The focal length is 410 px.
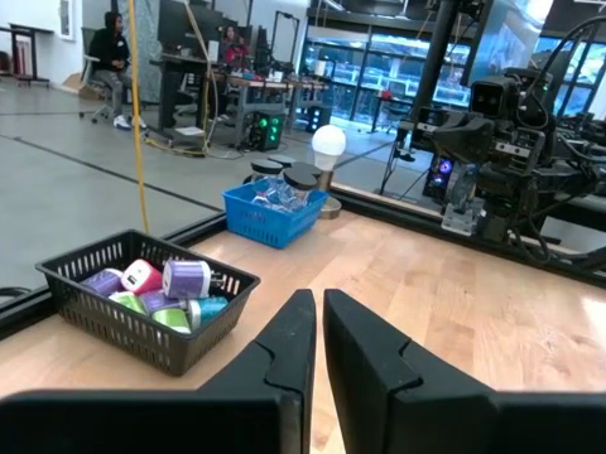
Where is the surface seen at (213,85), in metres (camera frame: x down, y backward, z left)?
(-1.430, -4.084, 0.901)

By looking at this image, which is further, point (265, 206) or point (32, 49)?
point (32, 49)

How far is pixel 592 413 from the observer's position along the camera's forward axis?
3.6 cm

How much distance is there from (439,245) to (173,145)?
3672mm

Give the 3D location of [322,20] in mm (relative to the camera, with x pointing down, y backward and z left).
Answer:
(-2164, -4317, -199)

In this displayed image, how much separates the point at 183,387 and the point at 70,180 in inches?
117.29

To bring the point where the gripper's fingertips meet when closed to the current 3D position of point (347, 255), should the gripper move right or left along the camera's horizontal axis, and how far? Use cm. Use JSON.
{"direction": "right", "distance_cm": 6.0}

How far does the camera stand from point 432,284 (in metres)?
0.556

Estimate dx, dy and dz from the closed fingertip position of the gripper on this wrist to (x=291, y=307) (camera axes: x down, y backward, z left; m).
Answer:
(-0.002, 0.018, 0.006)

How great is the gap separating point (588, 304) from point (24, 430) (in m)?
0.706

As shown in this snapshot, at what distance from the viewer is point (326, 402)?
1.036 feet

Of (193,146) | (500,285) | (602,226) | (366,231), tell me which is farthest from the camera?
(193,146)

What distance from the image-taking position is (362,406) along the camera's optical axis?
74 millimetres

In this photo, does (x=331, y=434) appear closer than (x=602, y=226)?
Yes

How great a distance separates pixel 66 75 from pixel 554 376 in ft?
21.500

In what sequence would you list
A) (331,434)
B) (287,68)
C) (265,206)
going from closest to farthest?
1. (331,434)
2. (265,206)
3. (287,68)

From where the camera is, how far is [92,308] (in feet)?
1.015

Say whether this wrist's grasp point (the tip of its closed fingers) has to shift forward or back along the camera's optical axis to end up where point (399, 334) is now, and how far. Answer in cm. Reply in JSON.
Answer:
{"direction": "back", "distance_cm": 3.2}

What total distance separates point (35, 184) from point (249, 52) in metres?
2.445

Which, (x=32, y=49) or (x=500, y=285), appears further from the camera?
(x=32, y=49)

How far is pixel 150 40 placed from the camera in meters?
4.013

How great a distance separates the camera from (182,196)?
2.876 meters

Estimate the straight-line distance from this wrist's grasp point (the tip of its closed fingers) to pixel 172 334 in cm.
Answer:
20.8

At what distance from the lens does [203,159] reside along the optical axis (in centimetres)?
390.2

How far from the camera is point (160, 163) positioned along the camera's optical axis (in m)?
3.521

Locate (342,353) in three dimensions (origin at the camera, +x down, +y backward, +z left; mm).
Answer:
(27, -86, -8)

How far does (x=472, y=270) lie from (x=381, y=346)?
0.601 m
